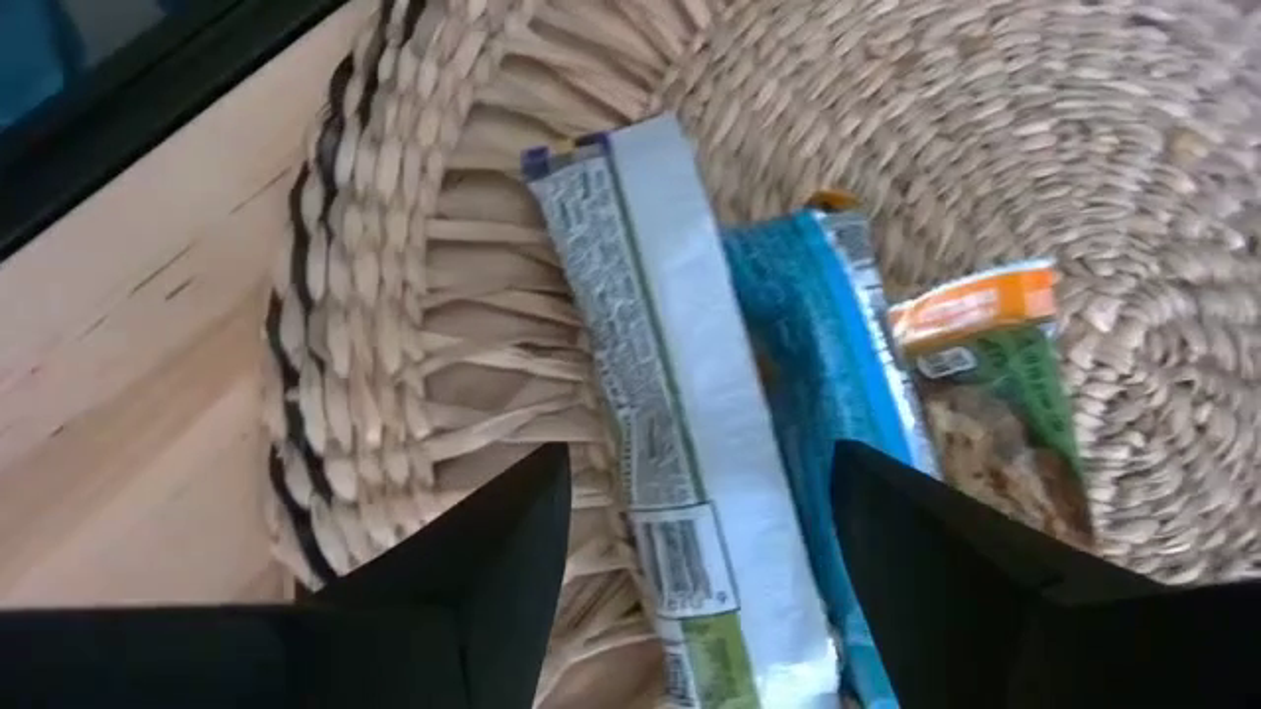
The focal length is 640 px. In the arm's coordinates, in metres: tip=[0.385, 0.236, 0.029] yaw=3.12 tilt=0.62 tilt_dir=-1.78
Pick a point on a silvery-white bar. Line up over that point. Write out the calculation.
Silvery-white bar: at (661, 412)
Where the gripper would land: (697, 464)
Gap right in the picture: about -0.006 m
Gap up in the picture: about 0.010 m
Picture right, in the arm's axes = (cos(yaw), sin(yaw)) = (cos(3.12), sin(3.12)) = (-1.000, 0.022)
Picture up, in the arm's axes = (-sin(yaw), cos(yaw)) = (-0.022, -1.000)
Move = gap right * picture right + gap up * picture up = -0.006 * (-1.000, 0.022) + 0.010 * (-0.022, -1.000) = (0.006, -0.010) m
Target = tip + move = (0.385, 0.236) + (0.006, -0.010) = (0.391, 0.226) m
Distance to move = sqrt(0.006^2 + (-0.010)^2) = 0.012 m
Lined up before moving (within 0.02 m)? 0.012 < 0.02, so yes
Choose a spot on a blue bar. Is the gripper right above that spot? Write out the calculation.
Blue bar: at (818, 375)
Where the gripper would land: (697, 464)
Gap right in the picture: about 0.026 m
Gap up in the picture: about 0.019 m
Picture right, in the arm's axes = (cos(yaw), sin(yaw)) = (cos(3.12), sin(3.12)) = (-1.000, 0.022)
Picture up, in the arm's axes = (-sin(yaw), cos(yaw)) = (-0.022, -1.000)
Move = gap right * picture right + gap up * picture up = 0.026 * (-1.000, 0.022) + 0.019 * (-0.022, -1.000) = (-0.026, -0.018) m
Target = tip + move = (0.385, 0.236) + (-0.026, -0.018) = (0.359, 0.218) m
Distance to move = sqrt((-0.026)^2 + (-0.018)^2) = 0.032 m
Lined up (within 0.02 m)? 0.032 >= 0.02, so no
